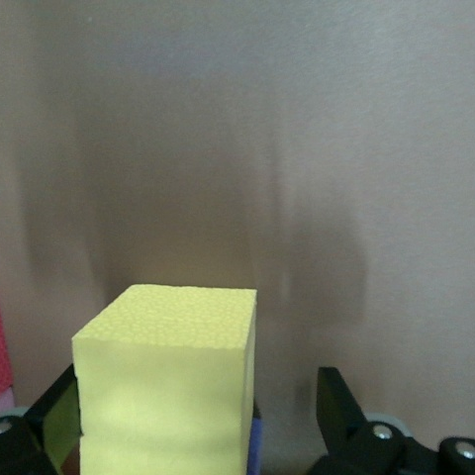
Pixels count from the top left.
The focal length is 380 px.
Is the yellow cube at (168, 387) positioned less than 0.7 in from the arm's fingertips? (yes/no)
No.
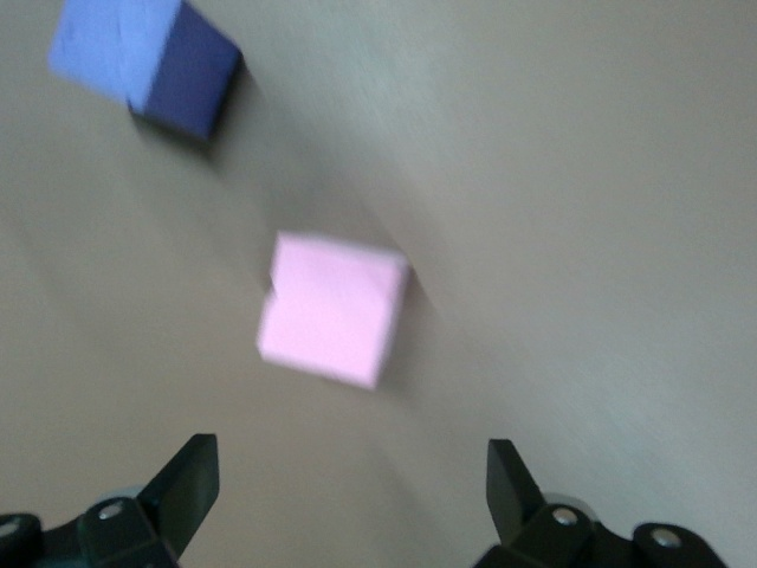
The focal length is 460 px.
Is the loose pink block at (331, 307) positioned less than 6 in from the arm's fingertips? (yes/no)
Yes.
